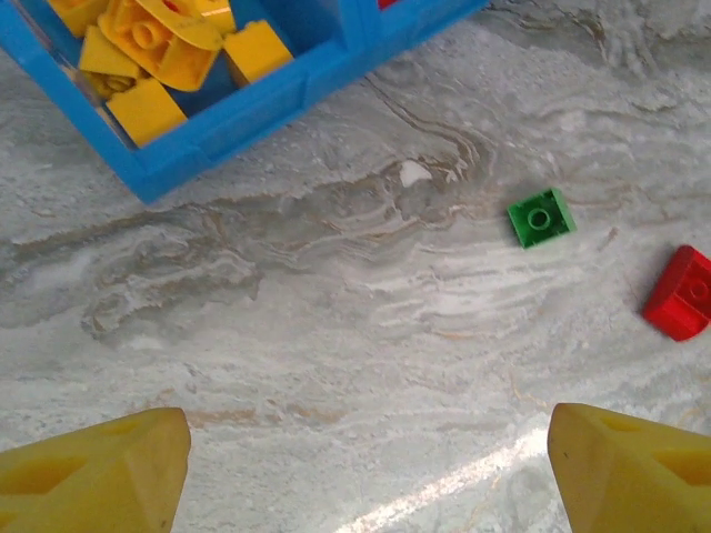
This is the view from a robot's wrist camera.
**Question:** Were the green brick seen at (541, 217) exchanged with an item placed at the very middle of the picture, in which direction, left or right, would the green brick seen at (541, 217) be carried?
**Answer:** Left.

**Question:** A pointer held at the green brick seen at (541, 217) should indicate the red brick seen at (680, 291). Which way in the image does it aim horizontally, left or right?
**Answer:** Right.

